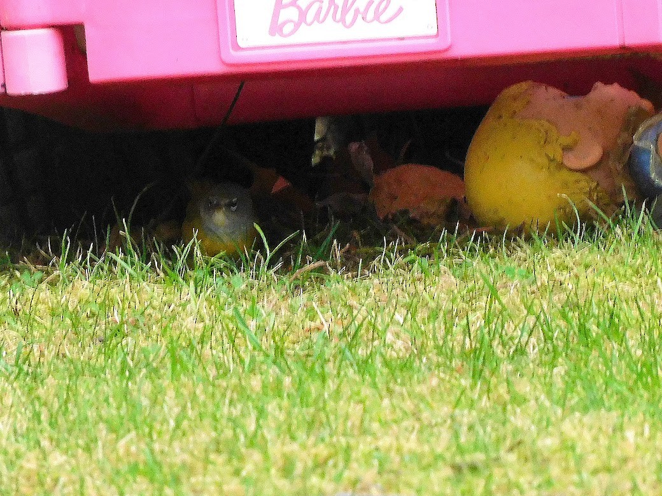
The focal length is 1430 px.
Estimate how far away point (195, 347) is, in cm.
75.3
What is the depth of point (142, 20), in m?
0.791
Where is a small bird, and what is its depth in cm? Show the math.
Pixel: (219, 218)
Endpoints: (193, 183), (244, 250)
Apparent span = sqrt((244 - 193)^2 + (250 - 183)^2) = 84 px
True span: about 5.7 cm
Depth = focal length * true span / apparent span = 1430 * 5.7 / 84 = 97.0 cm
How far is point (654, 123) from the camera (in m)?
0.909
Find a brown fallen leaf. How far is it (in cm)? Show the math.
Pixel: (417, 193)
Endpoints: (370, 191), (464, 194)
Apparent span = sqrt((464 - 370)^2 + (194 - 191)^2) = 94 px
True span: about 6.7 cm
Depth = focal length * true span / apparent span = 1430 * 6.7 / 94 = 101.9 cm
